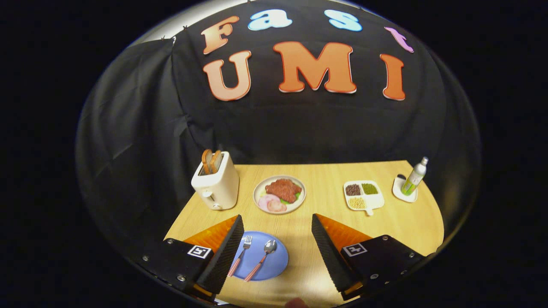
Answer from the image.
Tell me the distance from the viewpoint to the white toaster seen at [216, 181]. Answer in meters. That's 0.413 m.
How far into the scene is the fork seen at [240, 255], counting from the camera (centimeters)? The depth is 30.6 cm.
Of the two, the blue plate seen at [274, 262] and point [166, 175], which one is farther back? Point [166, 175].
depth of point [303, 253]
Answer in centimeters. Looks like 31.2 cm.
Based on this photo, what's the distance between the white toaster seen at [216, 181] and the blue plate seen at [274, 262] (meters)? My estimate is 0.330 m.
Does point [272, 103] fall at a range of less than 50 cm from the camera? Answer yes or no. no
